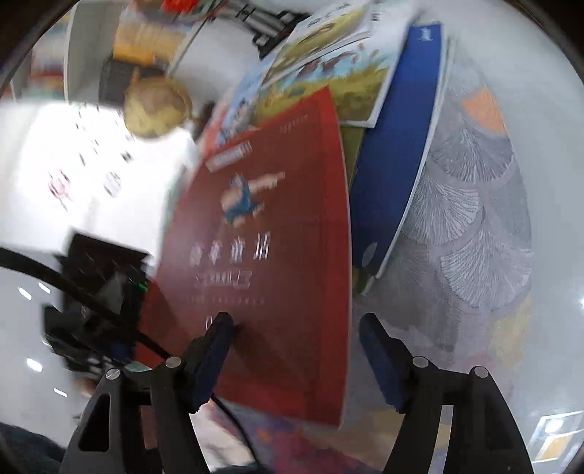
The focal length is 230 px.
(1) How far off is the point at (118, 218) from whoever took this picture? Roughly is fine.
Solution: around 1.33 metres
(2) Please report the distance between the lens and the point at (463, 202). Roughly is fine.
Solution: around 0.09 metres
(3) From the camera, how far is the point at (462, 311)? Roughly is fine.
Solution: around 0.09 metres
